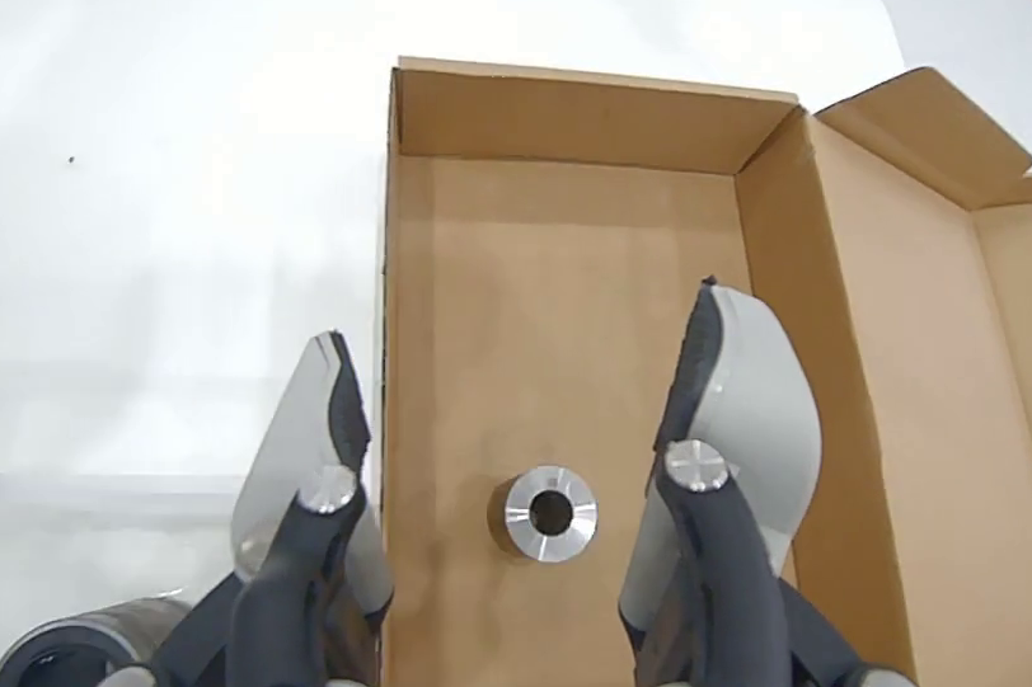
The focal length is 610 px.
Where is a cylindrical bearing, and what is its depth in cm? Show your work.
Position in the image: (543, 517)
Edge pixels: (543, 465), (543, 563)
Size in pixels = 563 - 465 = 98 px
Real size ≈ 3.8 cm
Distance = focal length × real size / size in pixels = 610 × 3.8 / 98 = 23.7 cm
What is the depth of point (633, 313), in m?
0.327
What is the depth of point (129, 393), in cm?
27.5
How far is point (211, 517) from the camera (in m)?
0.266
